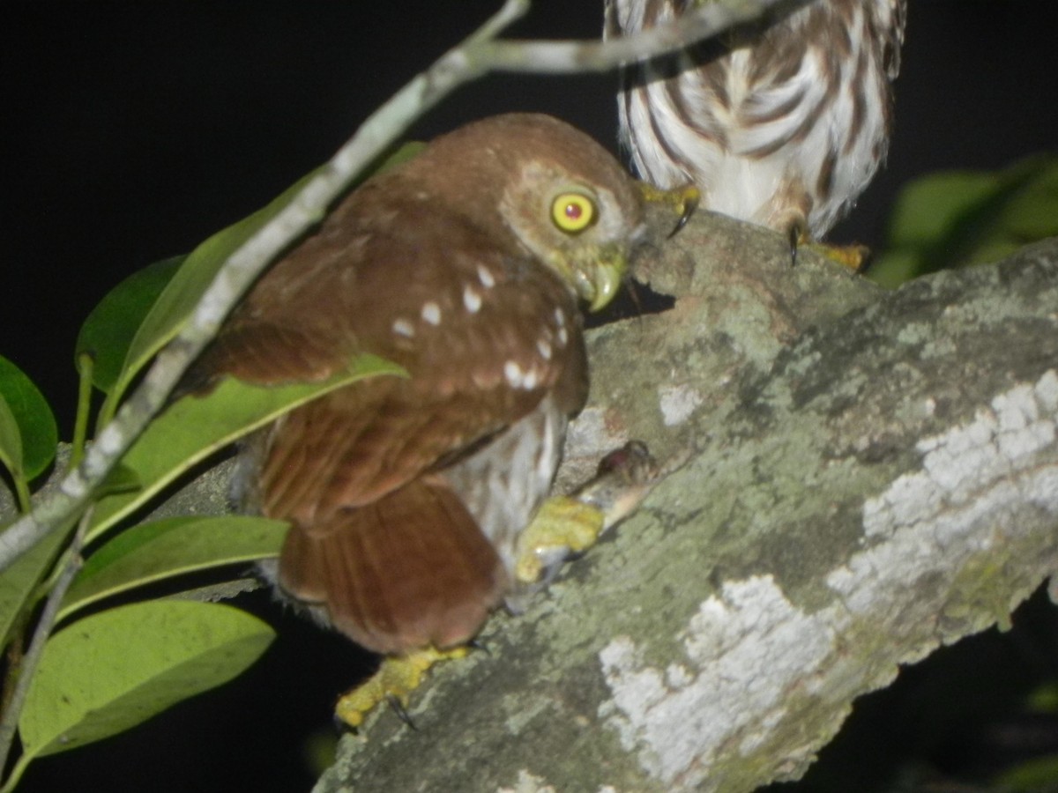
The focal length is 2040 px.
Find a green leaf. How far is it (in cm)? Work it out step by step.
Location: (204, 273)
Edges: (106, 377), (420, 143)
Apparent size = sqrt((420 - 106)^2 + (377 - 143)^2) = 392 px
True size ≈ 9.0 cm
Depth = focal length * true size / apparent size = 2040 * 9.0 / 392 = 46.8 cm
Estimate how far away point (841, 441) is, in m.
0.511
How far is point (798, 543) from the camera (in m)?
0.501
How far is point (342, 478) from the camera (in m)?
0.483
